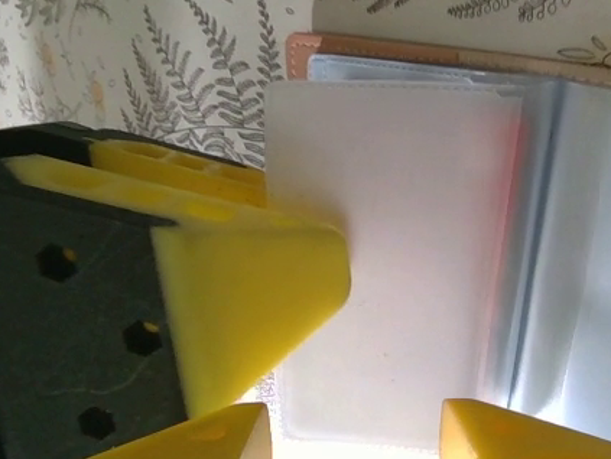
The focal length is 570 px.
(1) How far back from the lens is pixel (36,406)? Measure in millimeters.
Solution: 92 millimeters
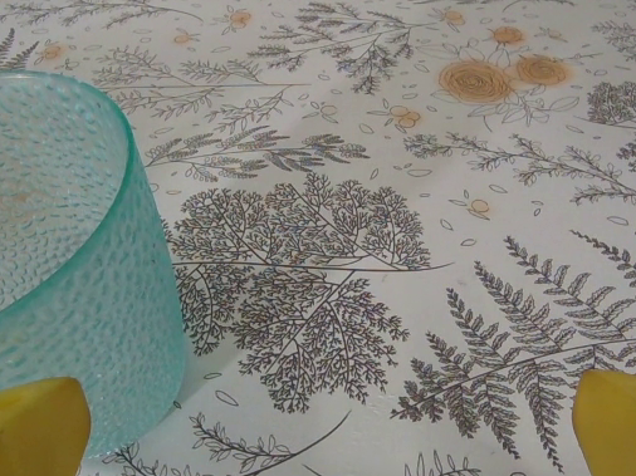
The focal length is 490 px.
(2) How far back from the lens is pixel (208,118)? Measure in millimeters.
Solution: 256 millimeters
